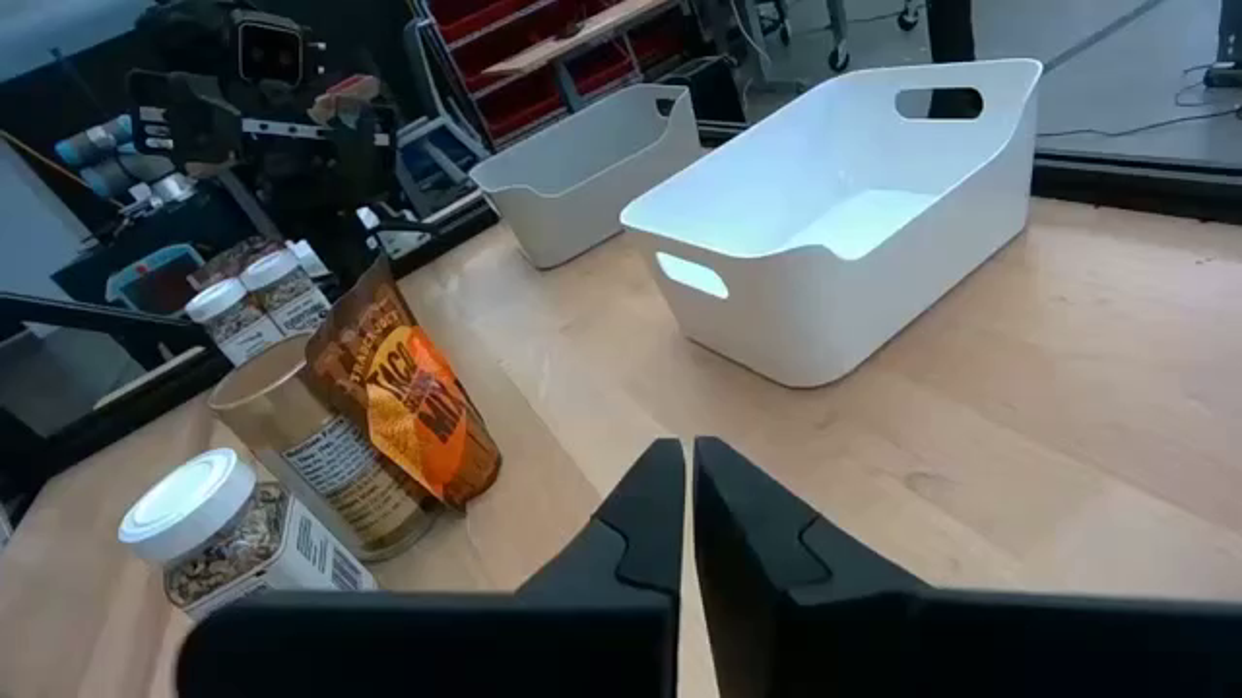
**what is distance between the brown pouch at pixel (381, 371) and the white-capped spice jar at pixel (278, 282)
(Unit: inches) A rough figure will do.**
10

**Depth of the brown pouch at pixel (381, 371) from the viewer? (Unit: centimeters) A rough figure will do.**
30

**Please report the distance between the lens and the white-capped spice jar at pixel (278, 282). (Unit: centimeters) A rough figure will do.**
50

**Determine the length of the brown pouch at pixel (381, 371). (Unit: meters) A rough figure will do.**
0.12

